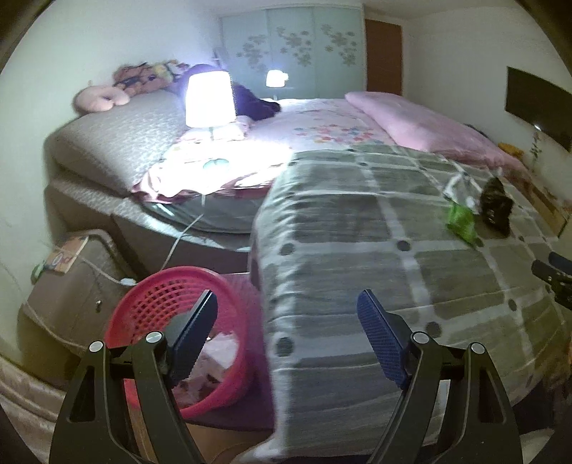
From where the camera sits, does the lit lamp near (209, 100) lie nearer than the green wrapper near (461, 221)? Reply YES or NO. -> NO
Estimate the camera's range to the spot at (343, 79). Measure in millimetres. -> 2708 millimetres
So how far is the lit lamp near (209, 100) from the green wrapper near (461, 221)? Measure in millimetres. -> 712 millimetres
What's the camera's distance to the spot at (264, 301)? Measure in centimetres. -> 19.9 centimetres
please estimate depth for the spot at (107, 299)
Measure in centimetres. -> 59.5 centimetres
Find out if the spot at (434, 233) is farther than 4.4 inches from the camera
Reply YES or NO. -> YES
